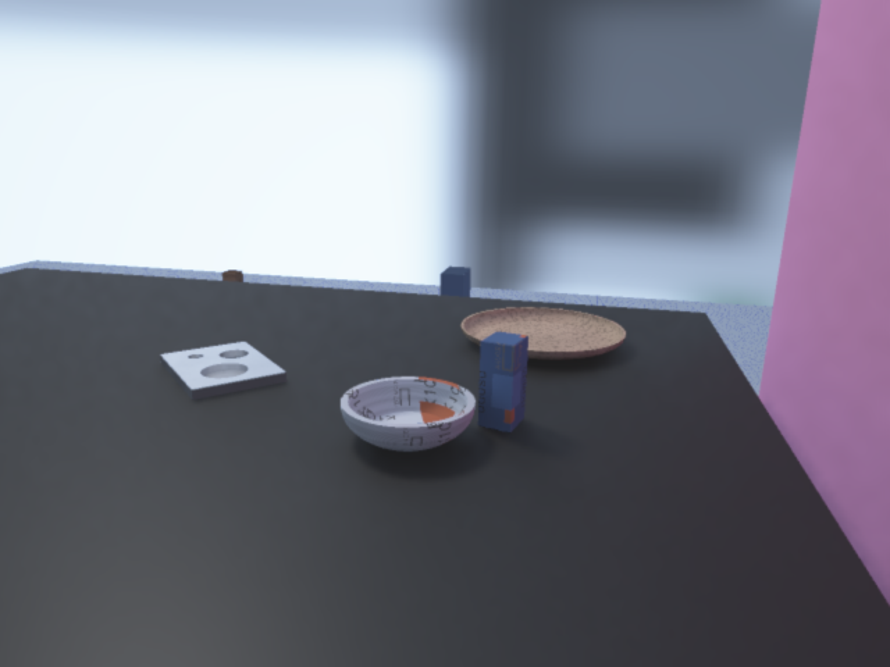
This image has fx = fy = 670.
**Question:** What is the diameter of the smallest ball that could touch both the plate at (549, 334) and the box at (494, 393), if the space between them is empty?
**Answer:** ~11.1cm.

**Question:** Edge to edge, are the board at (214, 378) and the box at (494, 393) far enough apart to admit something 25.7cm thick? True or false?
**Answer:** False.

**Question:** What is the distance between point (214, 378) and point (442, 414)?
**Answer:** ~18.9cm.

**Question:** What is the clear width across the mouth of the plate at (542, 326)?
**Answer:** ~15.6cm.

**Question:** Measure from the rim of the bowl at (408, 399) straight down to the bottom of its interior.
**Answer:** ~2.1cm.

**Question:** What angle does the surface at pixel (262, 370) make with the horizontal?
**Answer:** ~2°.

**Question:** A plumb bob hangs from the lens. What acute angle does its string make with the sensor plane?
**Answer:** ~16°.

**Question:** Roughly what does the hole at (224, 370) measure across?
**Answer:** ~3.7cm.

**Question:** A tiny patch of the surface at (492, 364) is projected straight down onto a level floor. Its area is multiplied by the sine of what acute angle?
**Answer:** ~0°.

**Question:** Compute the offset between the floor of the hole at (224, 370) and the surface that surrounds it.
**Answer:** ~0.6cm.

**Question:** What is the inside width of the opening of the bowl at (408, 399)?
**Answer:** ~7.9cm.

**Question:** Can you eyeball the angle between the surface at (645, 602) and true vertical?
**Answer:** ~90°.

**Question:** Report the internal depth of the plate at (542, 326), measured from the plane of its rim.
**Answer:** ~1.2cm.

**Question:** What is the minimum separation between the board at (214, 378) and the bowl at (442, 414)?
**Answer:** ~10.0cm.

